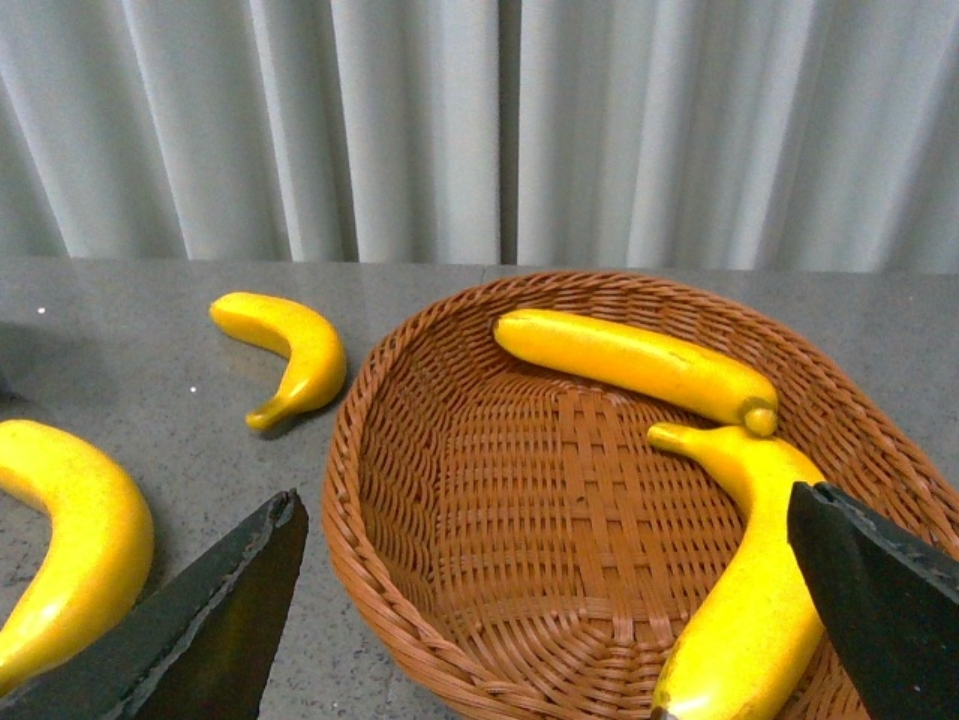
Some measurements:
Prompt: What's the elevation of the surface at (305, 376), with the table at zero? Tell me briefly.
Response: Its height is 3 cm.

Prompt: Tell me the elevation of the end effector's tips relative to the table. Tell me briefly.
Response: I'd estimate 16 cm.

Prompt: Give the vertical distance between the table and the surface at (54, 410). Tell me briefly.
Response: It's 0 cm up.

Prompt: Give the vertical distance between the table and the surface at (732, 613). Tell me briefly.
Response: Its height is 5 cm.

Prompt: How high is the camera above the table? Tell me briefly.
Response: It's 23 cm up.

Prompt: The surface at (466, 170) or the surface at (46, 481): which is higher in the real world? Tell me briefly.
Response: It's the surface at (466, 170).

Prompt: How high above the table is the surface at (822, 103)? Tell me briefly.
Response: Its height is 16 cm.

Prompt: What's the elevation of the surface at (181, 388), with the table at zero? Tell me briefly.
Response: Its height is 0 cm.

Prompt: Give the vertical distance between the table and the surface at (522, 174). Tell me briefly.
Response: It's 9 cm up.

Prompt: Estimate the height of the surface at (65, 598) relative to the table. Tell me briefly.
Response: It's 3 cm up.

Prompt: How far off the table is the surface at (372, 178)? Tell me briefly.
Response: Its height is 9 cm.

